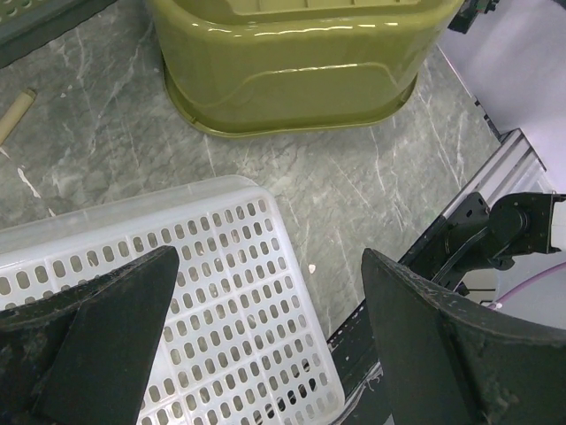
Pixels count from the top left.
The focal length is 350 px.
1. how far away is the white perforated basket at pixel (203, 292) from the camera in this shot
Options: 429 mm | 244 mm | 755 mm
244 mm
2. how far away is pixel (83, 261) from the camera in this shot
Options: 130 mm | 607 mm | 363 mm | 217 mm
217 mm
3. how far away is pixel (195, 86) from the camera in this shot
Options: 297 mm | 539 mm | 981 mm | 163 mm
297 mm
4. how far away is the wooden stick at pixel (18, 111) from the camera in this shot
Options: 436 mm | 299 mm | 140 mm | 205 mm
299 mm
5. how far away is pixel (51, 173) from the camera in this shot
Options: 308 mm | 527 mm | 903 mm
308 mm
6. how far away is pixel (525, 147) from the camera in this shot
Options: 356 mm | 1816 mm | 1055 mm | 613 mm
613 mm
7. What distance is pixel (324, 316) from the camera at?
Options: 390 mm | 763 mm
390 mm
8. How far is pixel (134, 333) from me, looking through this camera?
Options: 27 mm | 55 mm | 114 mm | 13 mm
114 mm
